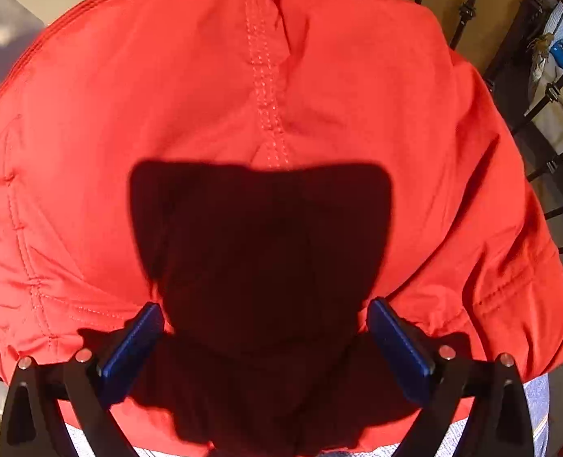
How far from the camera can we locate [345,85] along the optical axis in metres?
0.09

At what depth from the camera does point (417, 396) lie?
0.181ft

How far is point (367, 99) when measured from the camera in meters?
0.09

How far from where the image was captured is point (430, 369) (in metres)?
0.06

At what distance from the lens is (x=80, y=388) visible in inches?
1.55

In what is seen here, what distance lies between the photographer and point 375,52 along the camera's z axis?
86mm

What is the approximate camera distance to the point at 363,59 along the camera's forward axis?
0.284 ft

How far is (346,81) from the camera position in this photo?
0.09 m

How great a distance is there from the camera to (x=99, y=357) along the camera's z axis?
0.182ft
